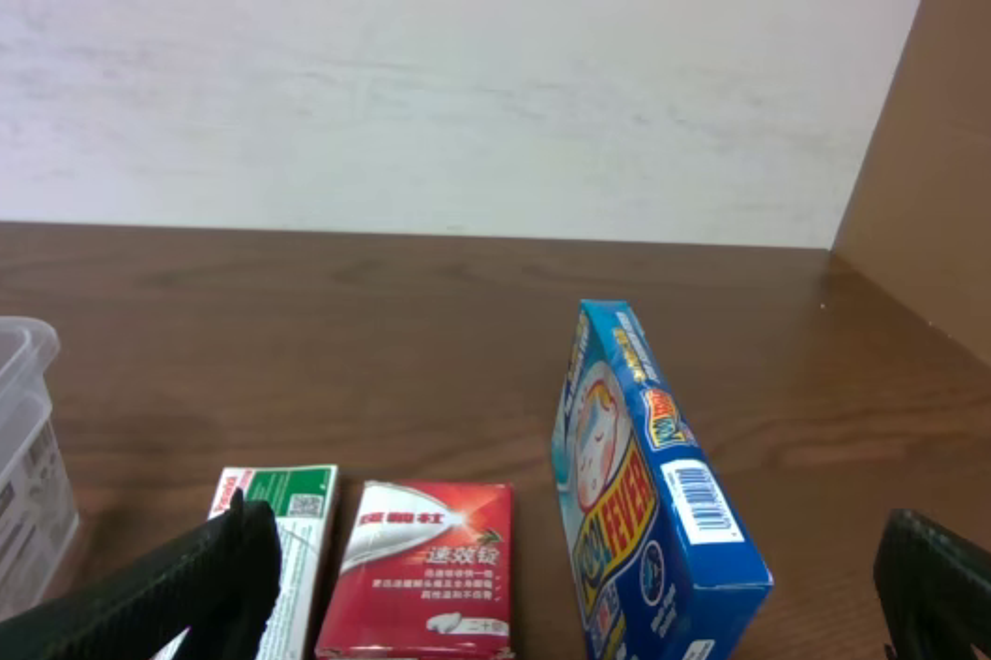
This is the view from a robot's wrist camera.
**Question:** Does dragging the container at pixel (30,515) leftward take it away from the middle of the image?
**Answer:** Yes.

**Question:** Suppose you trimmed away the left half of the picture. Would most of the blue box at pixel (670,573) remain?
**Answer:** Yes.

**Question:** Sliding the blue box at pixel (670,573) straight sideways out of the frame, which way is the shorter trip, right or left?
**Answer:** Right.

